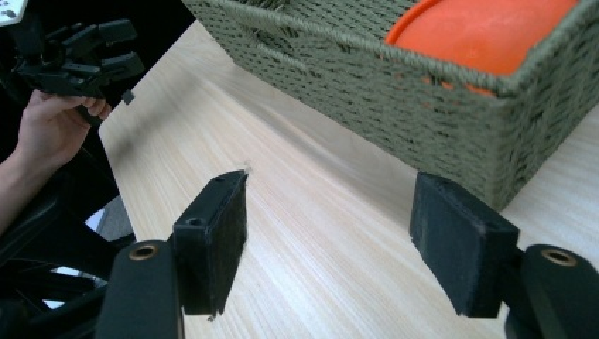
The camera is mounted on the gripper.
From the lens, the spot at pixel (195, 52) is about 53.2 cm away.
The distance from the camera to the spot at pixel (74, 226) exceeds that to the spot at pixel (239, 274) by 23.1 cm.
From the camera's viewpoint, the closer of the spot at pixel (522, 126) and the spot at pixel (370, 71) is the spot at pixel (522, 126).
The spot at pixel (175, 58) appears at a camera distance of 56.6 cm.
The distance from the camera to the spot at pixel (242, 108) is 38.6 cm.
